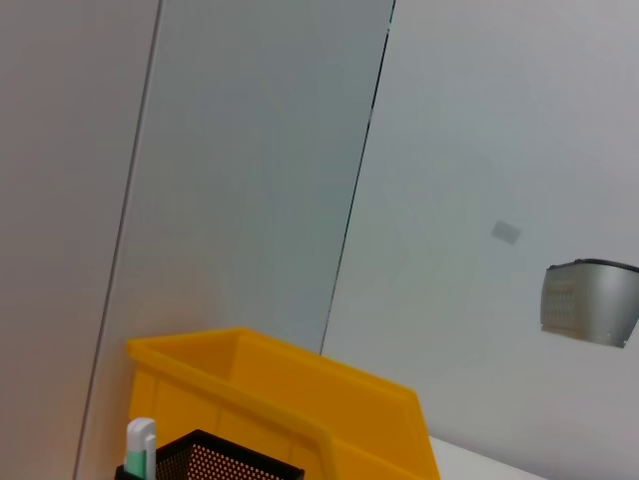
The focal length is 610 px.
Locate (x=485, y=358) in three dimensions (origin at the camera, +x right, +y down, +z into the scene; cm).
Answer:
(20.9, 14.0, 74.1)

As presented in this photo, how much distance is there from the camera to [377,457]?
493 mm

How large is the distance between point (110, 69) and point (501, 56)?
494 mm

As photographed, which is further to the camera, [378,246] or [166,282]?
[378,246]

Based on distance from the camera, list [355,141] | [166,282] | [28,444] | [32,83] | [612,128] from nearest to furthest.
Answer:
[32,83]
[28,444]
[166,282]
[612,128]
[355,141]

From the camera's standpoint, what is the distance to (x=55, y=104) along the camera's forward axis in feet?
1.236

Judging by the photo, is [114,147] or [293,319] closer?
[114,147]

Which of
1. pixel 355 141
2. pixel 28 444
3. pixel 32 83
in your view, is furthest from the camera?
pixel 355 141

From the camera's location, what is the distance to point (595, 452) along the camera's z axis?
0.692 meters

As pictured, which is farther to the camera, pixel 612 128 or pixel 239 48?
pixel 612 128

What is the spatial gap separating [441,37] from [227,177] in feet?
1.223

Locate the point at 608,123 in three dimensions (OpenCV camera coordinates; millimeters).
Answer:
(329, -133, 685)

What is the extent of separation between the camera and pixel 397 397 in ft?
1.612

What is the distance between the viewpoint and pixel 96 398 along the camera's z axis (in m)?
0.462

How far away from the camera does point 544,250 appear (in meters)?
0.713

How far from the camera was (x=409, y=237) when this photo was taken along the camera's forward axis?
778mm

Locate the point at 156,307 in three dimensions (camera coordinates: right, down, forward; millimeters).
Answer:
(-128, 53, 500)

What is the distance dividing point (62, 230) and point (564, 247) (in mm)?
545

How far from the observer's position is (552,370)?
710 mm

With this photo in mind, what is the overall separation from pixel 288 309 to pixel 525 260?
0.286 m

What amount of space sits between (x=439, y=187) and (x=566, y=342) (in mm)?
233

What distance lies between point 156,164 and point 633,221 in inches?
20.37

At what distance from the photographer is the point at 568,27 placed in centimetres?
70.1
